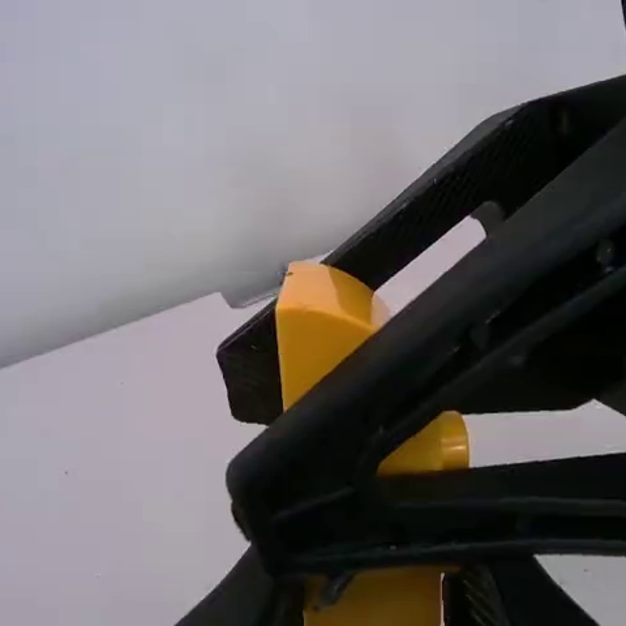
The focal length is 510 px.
I'm trying to aim at the yellow block — tell me the sideways and up/down shift. I need it in metres. Leave out the unit. Count left and up as positive.
Answer:
(0.007, 0.046)
